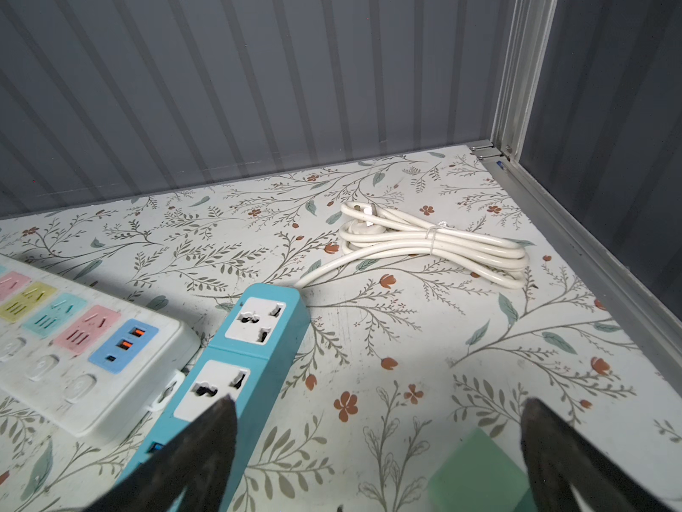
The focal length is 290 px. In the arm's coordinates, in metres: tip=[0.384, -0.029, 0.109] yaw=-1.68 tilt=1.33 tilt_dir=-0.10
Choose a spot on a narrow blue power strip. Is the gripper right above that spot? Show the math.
Narrow blue power strip: pixel (242, 367)
Going straight down, the gripper lands at: (388, 491)
Error right in the image ≈ -0.091 m
Error up in the image ≈ 0.057 m
Image right, in the arm's axes = (cos(yaw), sin(yaw)) = (cos(-1.68), sin(-1.68)) = (-0.109, -0.994)
Image up, in the arm's axes = (-sin(yaw), cos(yaw)) = (0.994, -0.109)
Move = error right * image right + error up * image up = -0.091 * (-0.109, -0.994) + 0.057 * (0.994, -0.109) = (0.067, 0.084) m
Goal = tip + move = (0.384, -0.029) + (0.067, 0.084) = (0.451, 0.055) m
Length of the move = sqrt(0.067^2 + 0.084^2) = 0.107 m
Lined up (within 0.02 m)? 0.107 >= 0.02, so no
